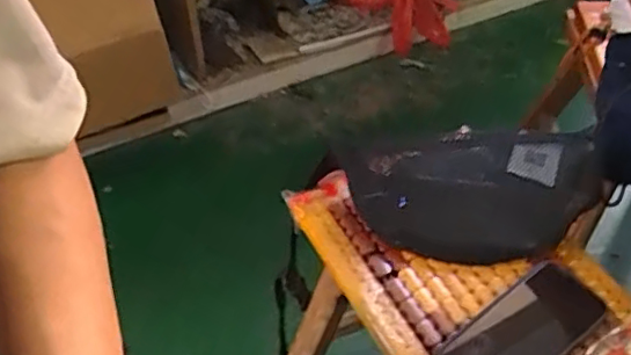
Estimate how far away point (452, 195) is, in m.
0.688
